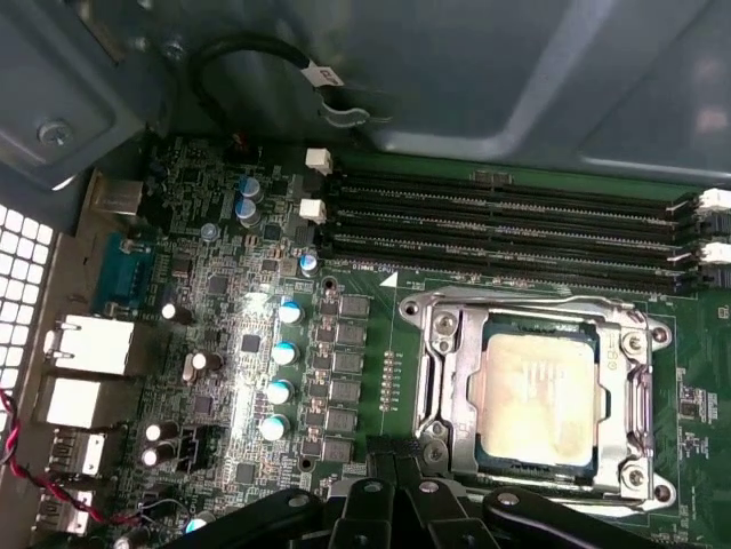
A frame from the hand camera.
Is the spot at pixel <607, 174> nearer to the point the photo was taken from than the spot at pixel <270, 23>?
nope
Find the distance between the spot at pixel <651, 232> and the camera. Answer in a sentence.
The distance from the camera to the spot at pixel <651, 232> is 175 millimeters.
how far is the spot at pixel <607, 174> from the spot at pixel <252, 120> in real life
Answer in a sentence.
From the spot at pixel <252, 120> to the spot at pixel <607, 174> it is 142 millimeters.
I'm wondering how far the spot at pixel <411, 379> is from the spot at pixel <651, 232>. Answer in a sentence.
The 3D distance between the spot at pixel <651, 232> and the spot at pixel <411, 379> comes to 110 millimeters.
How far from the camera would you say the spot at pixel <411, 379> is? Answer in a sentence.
The distance from the camera to the spot at pixel <411, 379> is 167 millimeters.
